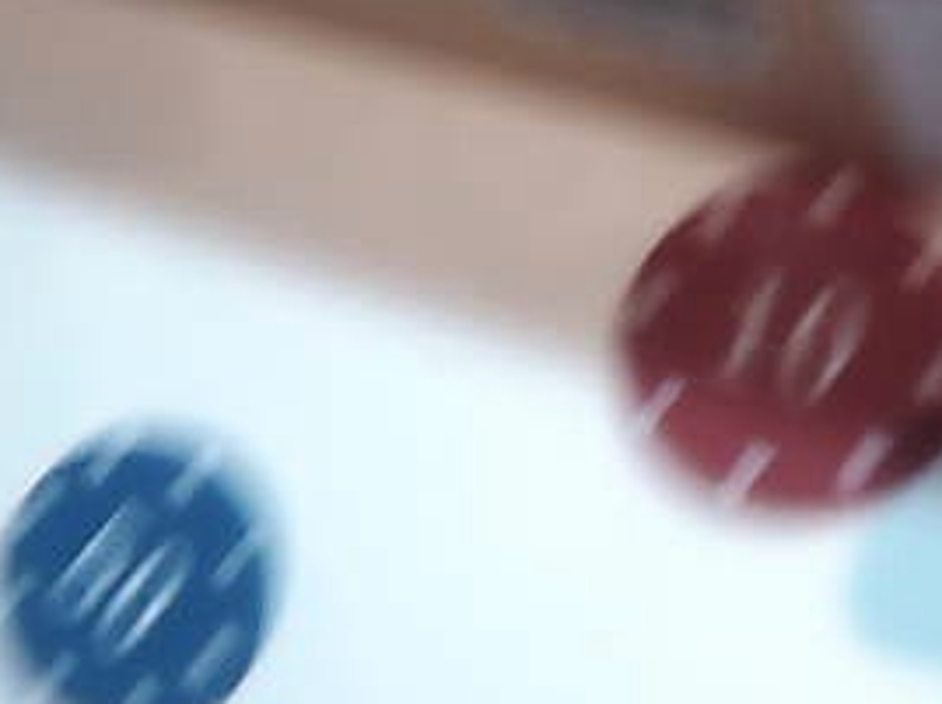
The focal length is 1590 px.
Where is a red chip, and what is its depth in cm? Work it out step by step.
Pixel: (796, 327)
Endpoints: (751, 184), (842, 501)
Span in the image = √((842 - 751)² + (501 - 184)²) = 330 px
Real span ≈ 3.6 cm
Distance from the camera = focal length × real span / span in the image = 1590 × 3.6 / 330 = 17.3 cm
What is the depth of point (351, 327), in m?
0.19
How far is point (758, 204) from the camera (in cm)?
17.2
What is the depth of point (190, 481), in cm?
19.0
